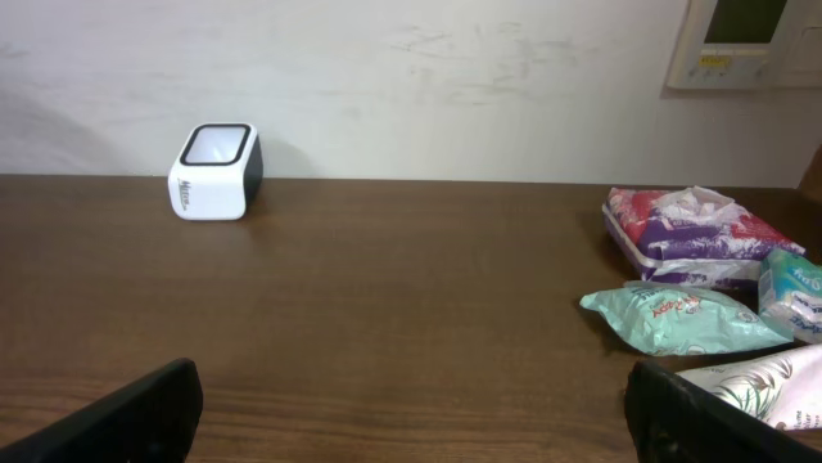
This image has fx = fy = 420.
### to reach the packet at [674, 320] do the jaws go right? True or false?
True

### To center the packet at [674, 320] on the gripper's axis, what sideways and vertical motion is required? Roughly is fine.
20 centimeters right; 12 centimeters down

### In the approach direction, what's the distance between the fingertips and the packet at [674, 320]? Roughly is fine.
Roughly 18 centimeters

